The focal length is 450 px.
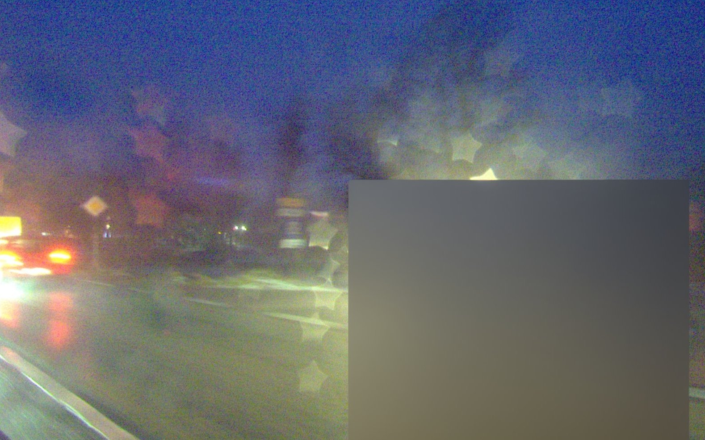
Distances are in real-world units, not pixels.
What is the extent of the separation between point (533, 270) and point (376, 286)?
457 cm

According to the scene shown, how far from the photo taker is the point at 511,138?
2784 cm

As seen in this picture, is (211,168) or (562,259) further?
(211,168)

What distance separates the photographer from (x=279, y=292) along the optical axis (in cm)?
1160

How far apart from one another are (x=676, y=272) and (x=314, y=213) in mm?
17849

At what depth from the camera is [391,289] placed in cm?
1291

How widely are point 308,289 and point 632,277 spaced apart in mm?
20212

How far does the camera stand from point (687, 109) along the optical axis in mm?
20294

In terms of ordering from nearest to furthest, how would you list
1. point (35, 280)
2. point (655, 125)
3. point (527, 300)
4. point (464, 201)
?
point (527, 300) → point (35, 280) → point (655, 125) → point (464, 201)

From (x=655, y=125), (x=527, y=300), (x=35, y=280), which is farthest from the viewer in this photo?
(x=655, y=125)

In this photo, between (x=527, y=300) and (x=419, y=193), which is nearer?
(x=527, y=300)

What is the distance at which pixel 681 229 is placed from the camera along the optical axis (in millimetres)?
20856

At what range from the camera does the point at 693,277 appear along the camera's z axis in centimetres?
2027

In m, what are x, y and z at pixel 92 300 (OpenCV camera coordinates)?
(-6.64, 2.02, 11.42)

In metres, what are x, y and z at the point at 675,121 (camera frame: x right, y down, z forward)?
(15.05, -4.48, 20.70)

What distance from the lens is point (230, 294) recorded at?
35.8ft

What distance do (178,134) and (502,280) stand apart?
2533 cm

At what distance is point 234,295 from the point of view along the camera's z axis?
10755mm

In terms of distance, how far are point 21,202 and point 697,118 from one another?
3996 centimetres

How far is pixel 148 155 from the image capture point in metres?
29.5

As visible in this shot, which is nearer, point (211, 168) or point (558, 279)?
point (558, 279)

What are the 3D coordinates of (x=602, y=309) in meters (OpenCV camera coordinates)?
(5.60, 1.96, 9.95)

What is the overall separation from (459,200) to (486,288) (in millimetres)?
21360
